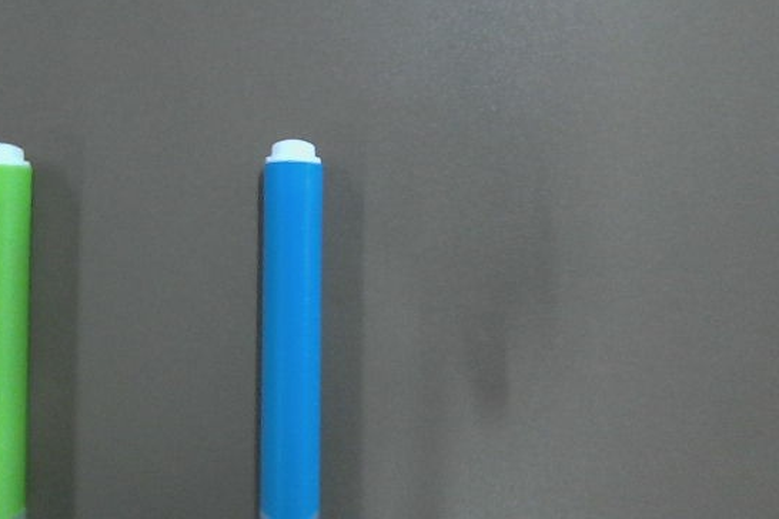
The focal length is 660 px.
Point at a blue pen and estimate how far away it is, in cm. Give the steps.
Pixel: (291, 218)
Endpoints: (263, 329), (320, 329)
Size in pixels = 320 − 263 = 57 px
Physical size ≈ 1.5 cm
Depth = focal length × physical size / size in pixels = 660 × 1.5 / 57 = 17.4 cm
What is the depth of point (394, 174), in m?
0.19
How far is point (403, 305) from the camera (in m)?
0.19
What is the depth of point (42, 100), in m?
0.19
